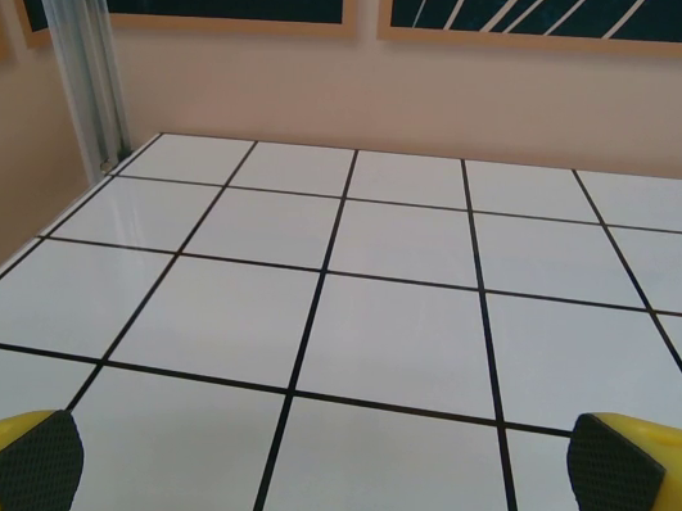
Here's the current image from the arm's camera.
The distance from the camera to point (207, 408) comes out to 23.7cm.
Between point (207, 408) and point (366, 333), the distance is 9.5cm.
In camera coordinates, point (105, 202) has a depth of 39.2cm.
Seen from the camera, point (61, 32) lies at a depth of 41.7cm.
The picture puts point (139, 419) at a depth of 23.0cm.
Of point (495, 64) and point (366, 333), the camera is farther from point (495, 64).
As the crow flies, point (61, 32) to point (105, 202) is 15.9cm.
